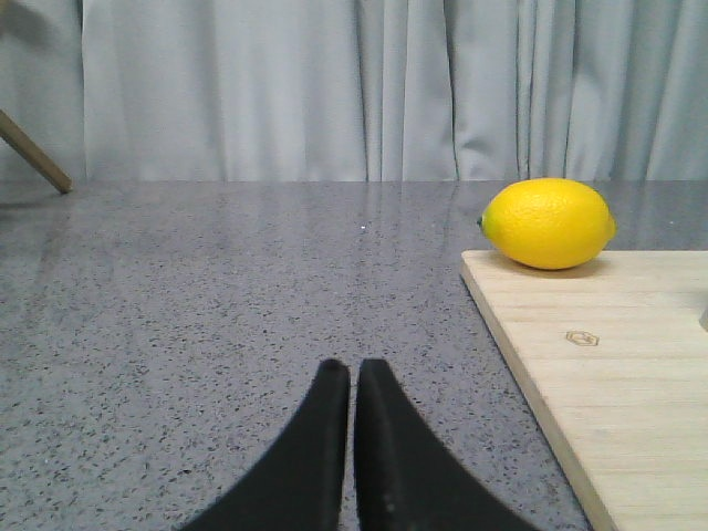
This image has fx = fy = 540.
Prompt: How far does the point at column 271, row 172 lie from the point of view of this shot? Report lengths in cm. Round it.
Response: roughly 73 cm

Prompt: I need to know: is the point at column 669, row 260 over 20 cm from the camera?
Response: yes

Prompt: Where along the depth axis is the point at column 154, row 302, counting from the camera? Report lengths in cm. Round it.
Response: roughly 38 cm

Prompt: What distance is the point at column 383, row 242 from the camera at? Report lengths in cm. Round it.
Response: roughly 50 cm

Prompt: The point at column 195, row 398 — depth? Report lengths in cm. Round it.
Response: roughly 28 cm

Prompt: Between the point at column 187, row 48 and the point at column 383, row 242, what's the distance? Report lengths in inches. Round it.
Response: roughly 14 in

